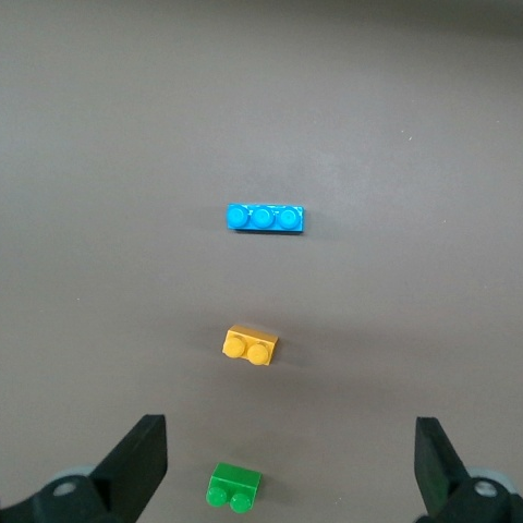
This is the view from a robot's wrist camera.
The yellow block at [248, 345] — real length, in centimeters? 6.6
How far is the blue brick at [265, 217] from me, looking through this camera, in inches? 20.5
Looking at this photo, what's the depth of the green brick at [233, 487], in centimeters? 54.9
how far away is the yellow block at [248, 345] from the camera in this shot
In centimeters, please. 53.4
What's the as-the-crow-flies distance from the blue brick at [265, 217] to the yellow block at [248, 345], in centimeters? 16.3
